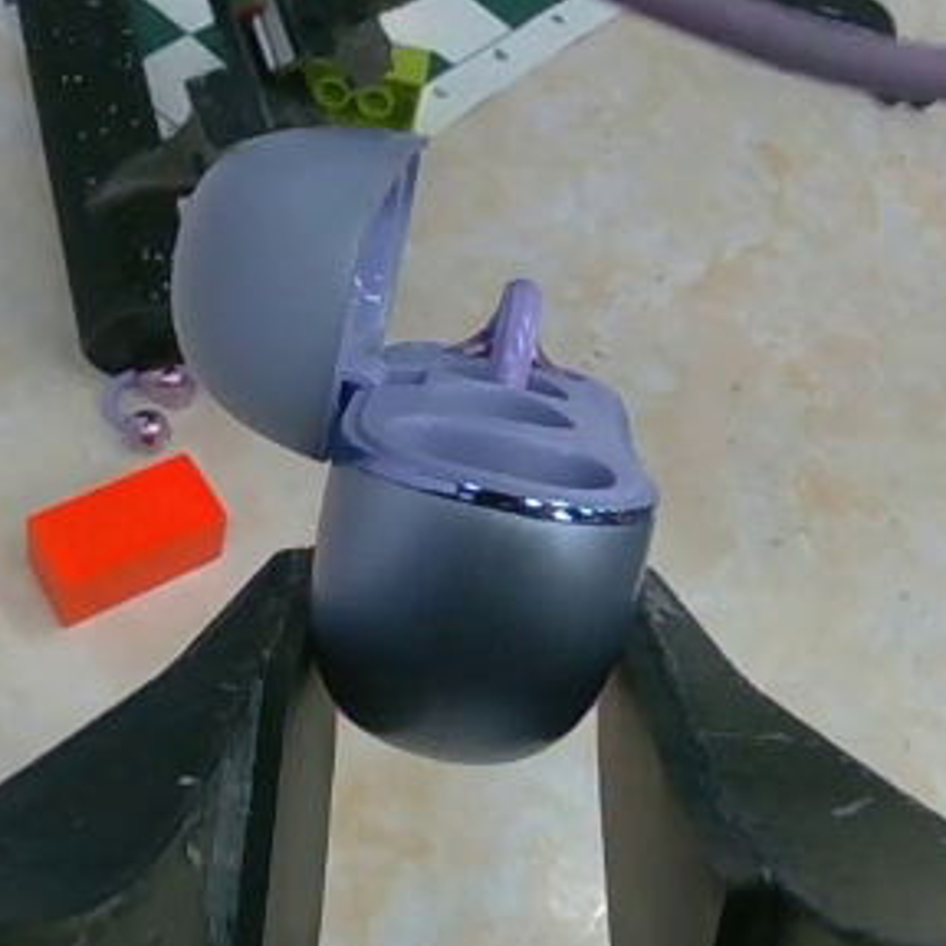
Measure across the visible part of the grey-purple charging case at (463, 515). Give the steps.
True size ~ 5.3 cm
Edge pixels: (299, 132), (559, 739)
Size in the image = sqrt((559 - 299)**2 + (739 - 132)**2) = 660 px
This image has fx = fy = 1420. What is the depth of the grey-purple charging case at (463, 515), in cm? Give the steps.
Distance = focal length * true size / size in the image = 1420 * 5.3 / 660 = 11.4 cm
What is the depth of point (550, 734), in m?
0.116
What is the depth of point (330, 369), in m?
0.109
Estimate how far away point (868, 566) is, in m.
0.466
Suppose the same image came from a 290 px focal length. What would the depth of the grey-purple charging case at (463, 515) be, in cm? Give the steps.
Distance = focal length * true size / size in the image = 290 * 5.3 / 660 = 2.3 cm
